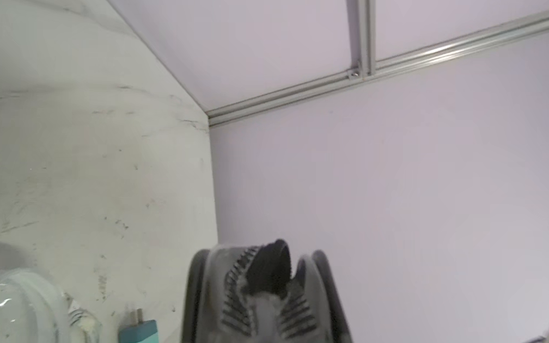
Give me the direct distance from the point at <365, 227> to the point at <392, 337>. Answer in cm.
20

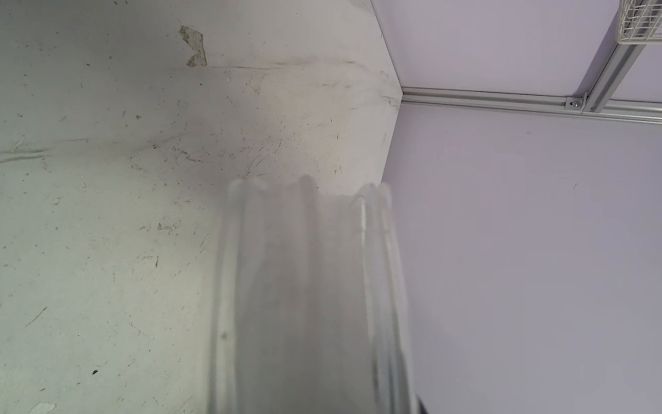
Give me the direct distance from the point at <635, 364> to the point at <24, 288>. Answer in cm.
86

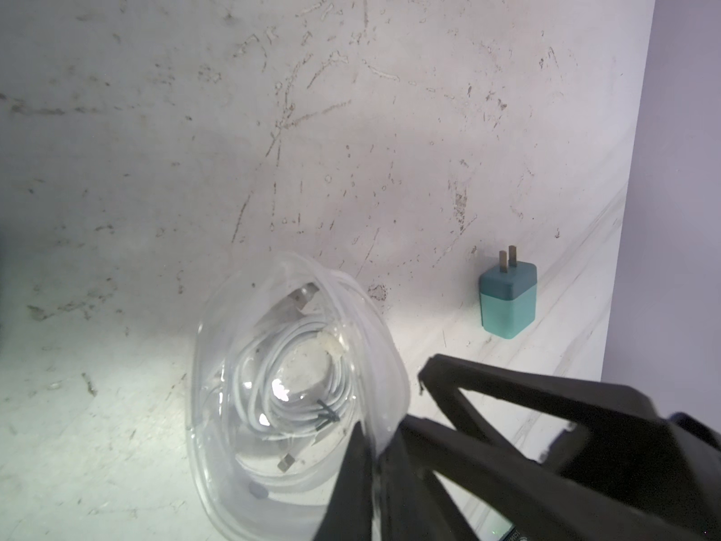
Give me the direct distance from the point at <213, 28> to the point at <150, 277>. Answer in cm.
9

